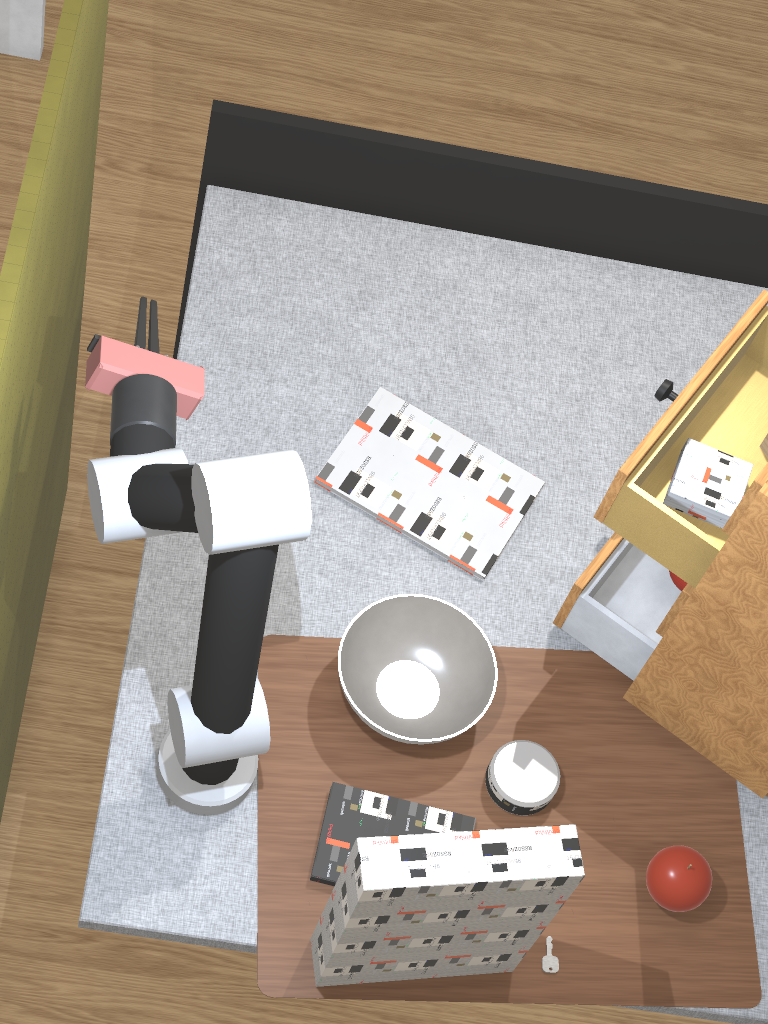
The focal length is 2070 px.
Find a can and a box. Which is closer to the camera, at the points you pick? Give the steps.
Can: pixel (522, 777), depth ≈ 243.5 cm
Box: pixel (443, 903), depth ≈ 209.6 cm
Depths: 209.6 < 243.5
Closer: box
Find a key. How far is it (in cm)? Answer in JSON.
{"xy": [550, 959], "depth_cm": 236.5}
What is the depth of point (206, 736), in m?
2.243
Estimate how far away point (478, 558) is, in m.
2.600
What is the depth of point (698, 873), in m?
2.377
